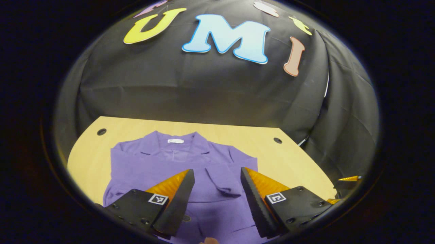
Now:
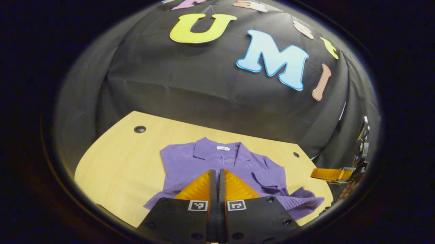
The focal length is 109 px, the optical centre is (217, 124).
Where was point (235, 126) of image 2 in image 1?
[195, 116]
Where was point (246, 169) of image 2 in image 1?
[200, 164]
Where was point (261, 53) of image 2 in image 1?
[209, 32]
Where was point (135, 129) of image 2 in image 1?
[98, 132]
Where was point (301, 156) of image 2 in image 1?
[284, 141]
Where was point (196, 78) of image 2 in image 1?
[145, 72]
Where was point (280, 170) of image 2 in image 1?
[250, 163]
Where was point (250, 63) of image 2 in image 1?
[198, 45]
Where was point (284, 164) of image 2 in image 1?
[259, 154]
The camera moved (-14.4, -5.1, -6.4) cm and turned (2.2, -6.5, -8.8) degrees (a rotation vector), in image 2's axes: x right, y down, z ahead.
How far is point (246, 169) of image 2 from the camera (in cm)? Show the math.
Same point in image 1: (200, 164)
Lens distortion: too large to triangulate
Depth by eye: about 35.0 cm
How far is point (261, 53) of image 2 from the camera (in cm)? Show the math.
Same point in image 1: (209, 32)
Lens distortion: too large to triangulate
Depth by eye: about 39.6 cm
